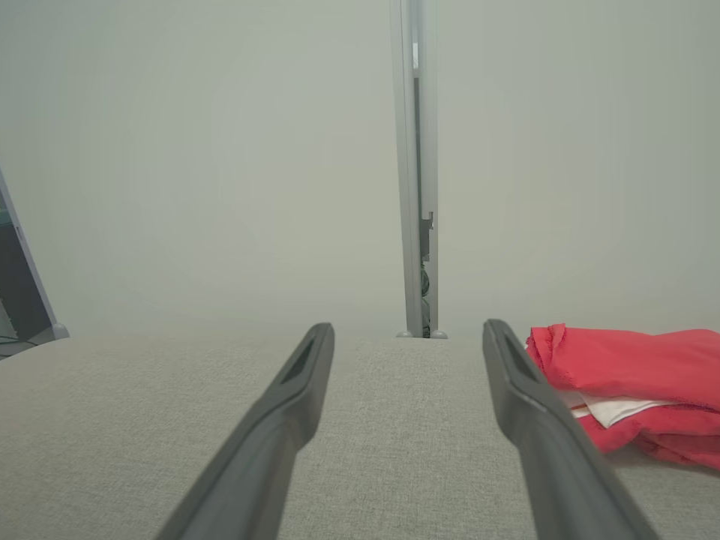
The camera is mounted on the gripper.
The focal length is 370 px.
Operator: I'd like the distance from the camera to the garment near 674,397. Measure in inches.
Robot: 9.3 inches.
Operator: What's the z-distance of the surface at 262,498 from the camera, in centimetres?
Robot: 6.5 centimetres.
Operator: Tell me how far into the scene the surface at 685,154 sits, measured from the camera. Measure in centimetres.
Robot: 57.6 centimetres.
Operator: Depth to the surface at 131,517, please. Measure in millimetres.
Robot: 266 millimetres.
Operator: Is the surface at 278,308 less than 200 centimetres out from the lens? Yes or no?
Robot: Yes.
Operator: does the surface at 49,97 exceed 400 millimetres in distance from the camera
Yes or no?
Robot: Yes.
